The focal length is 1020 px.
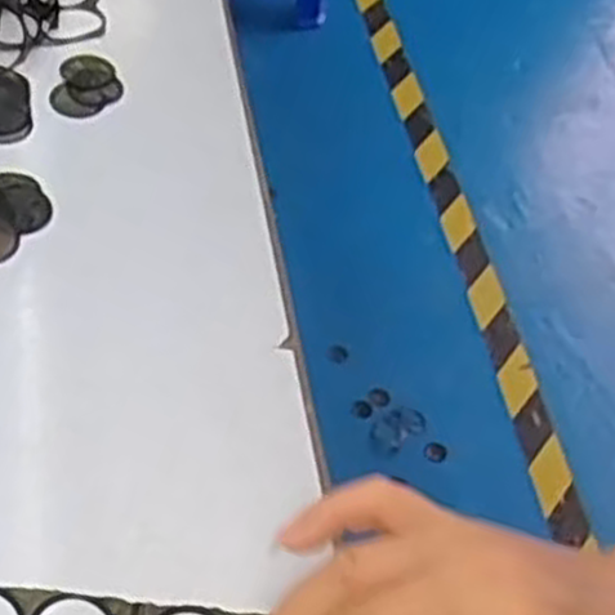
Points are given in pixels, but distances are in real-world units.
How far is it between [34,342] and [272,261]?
0.12 m

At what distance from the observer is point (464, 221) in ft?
5.25

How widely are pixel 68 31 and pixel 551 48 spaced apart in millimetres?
1506

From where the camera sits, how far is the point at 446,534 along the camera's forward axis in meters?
0.33

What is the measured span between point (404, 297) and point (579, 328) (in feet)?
0.82

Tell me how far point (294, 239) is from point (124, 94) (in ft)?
3.12

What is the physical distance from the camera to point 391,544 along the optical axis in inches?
12.84

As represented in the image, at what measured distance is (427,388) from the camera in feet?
4.46

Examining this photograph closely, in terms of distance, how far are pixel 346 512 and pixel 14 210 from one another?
217 millimetres

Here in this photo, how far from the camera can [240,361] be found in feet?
1.40

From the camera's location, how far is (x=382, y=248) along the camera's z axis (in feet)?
4.95

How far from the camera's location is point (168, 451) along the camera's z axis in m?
0.39

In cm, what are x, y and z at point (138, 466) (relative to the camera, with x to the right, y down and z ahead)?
(-6.5, 6.2, 38.8)

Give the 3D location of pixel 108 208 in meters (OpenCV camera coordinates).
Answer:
(-0.093, -0.046, 0.474)

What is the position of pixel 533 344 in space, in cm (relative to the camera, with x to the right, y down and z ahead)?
(30.4, 5.5, 146.5)

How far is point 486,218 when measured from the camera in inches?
63.23

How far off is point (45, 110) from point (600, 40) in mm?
1632

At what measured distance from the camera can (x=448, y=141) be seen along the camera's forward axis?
1.70 m
